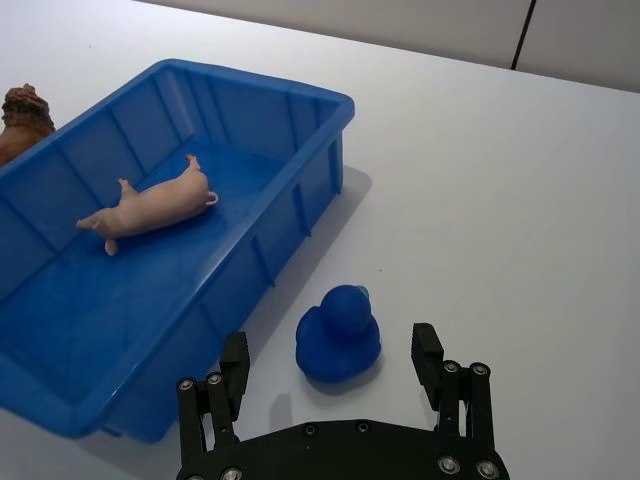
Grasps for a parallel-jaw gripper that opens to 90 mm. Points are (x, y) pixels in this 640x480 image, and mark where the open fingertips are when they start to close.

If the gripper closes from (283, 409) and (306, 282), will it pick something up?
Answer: No

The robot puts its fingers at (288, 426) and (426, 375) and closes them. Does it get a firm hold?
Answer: No

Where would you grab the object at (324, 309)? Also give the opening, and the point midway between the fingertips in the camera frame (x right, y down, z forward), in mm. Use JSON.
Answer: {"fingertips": [[275, 380], [388, 305]], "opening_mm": 75, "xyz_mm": [9, 54, 213]}

